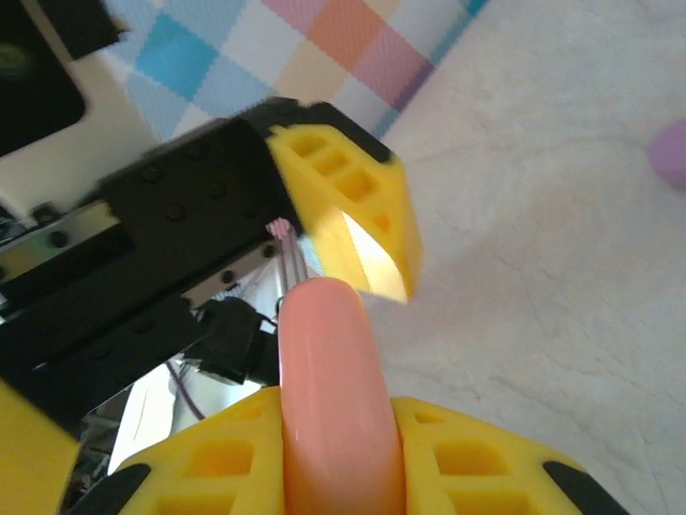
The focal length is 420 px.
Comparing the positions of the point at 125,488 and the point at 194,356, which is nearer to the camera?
the point at 125,488

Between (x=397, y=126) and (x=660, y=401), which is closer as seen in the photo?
(x=660, y=401)

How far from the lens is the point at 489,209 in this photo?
38.6 cm

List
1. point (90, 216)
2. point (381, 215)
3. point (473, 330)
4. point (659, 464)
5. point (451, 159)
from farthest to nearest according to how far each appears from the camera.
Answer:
point (451, 159) → point (473, 330) → point (659, 464) → point (90, 216) → point (381, 215)

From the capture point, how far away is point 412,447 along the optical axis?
6.9cm

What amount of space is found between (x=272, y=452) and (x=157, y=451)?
0.061 ft

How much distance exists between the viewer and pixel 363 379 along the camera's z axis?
7.6 cm

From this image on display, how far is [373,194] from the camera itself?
12.0 cm

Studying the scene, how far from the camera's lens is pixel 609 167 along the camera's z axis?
11.99 inches

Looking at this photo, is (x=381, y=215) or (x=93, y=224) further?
(x=93, y=224)

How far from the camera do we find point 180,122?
64.0 centimetres

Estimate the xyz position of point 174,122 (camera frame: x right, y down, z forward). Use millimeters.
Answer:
(-250, -207, 639)

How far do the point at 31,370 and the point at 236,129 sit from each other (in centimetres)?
10.8

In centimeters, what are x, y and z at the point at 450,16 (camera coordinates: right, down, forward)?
(17.0, -36.5, 63.0)

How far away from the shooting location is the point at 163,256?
0.492 feet

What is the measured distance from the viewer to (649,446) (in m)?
0.217

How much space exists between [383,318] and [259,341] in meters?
0.140

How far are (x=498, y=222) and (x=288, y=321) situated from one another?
0.324m

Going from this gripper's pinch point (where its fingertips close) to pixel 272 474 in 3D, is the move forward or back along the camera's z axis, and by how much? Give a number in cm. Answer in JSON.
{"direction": "back", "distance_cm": 3.1}

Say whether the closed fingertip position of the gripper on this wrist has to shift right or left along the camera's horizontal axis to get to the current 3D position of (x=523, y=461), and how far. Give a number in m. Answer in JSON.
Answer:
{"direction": "right", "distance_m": 0.027}

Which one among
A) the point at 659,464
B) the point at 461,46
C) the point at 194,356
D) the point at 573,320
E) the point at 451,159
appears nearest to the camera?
the point at 659,464

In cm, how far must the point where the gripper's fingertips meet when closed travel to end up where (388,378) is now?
31.7

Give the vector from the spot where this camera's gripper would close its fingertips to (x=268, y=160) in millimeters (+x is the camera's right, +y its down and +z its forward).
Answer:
(-26, -69, 54)

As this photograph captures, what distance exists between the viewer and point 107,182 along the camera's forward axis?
5.25 inches

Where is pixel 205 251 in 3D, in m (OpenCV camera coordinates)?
(-0.050, -0.003, 0.158)

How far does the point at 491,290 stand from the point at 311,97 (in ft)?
1.477

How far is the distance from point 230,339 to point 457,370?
9.37 inches
